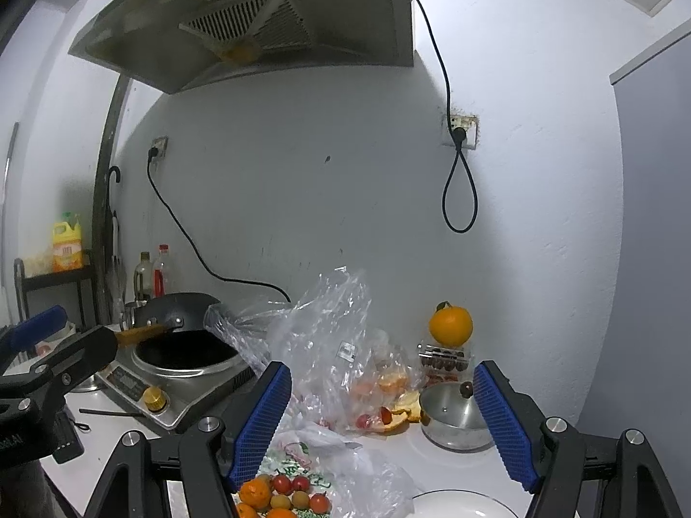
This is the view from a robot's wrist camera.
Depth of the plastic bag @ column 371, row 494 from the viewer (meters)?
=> 0.311 m.
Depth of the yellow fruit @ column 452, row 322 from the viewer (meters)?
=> 0.622 m.
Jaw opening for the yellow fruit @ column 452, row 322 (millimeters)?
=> 94 mm.
